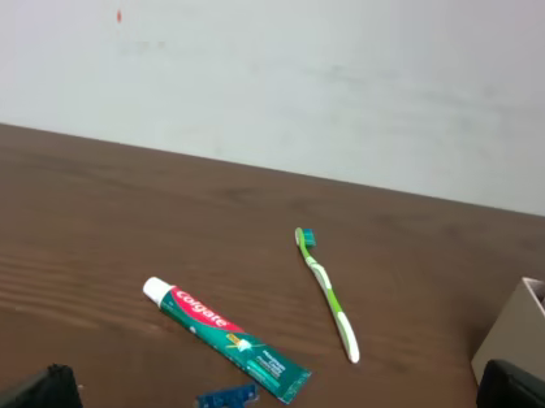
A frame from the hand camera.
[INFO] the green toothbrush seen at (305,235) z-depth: 0.45 meters
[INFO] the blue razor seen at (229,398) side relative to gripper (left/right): Left
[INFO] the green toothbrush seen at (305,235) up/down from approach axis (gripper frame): 0.13 meters down
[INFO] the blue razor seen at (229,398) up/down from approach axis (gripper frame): 0.15 meters down
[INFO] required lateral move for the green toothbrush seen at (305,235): Right
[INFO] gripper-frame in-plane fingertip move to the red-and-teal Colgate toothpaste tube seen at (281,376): 0.01 meters to the right, then 0.14 meters down
